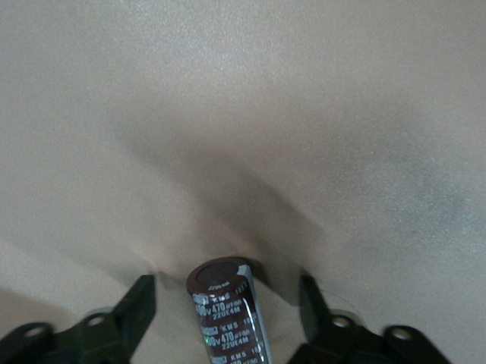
1. In the image from the wrist camera, what shift lines the gripper up on the dark electrolytic capacitor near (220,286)? Measure in centimeters.
left: 0.0; up: 2.2
